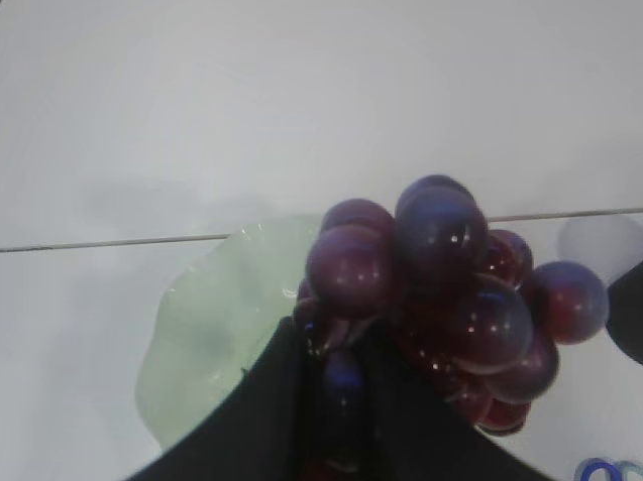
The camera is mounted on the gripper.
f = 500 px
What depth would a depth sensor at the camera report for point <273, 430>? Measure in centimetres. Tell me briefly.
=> 7.4 centimeters or so.
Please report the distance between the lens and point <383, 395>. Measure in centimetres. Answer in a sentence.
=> The depth is 8.4 centimeters.
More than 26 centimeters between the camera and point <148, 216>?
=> Yes
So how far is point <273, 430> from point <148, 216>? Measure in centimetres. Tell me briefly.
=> Roughly 42.7 centimeters.
